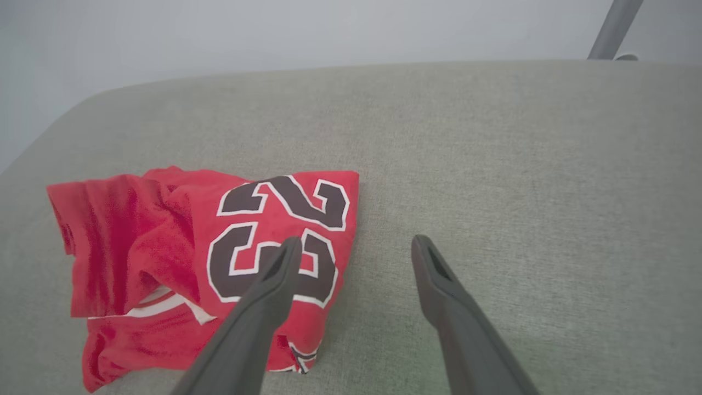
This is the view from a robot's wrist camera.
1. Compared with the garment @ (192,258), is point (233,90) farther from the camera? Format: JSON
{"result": true}
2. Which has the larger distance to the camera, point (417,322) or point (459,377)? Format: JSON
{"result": "point (417,322)"}
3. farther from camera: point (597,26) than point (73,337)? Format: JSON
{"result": true}
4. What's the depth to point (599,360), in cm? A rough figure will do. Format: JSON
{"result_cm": 14}
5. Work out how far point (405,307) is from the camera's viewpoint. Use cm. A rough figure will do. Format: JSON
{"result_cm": 17}
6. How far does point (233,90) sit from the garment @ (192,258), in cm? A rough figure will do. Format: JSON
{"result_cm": 31}
